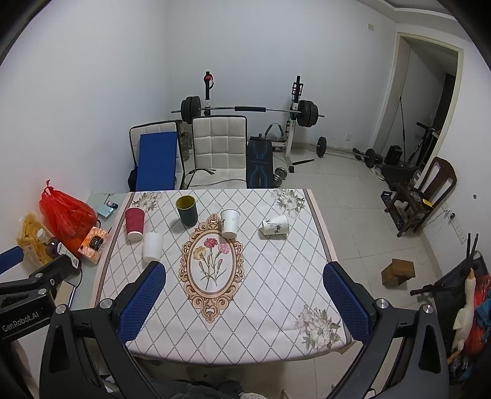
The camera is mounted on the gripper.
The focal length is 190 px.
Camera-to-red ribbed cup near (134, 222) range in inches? 24.9 inches
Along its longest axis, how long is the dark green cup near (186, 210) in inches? 4.9 inches
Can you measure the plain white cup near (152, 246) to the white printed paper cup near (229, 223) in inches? 11.2 inches
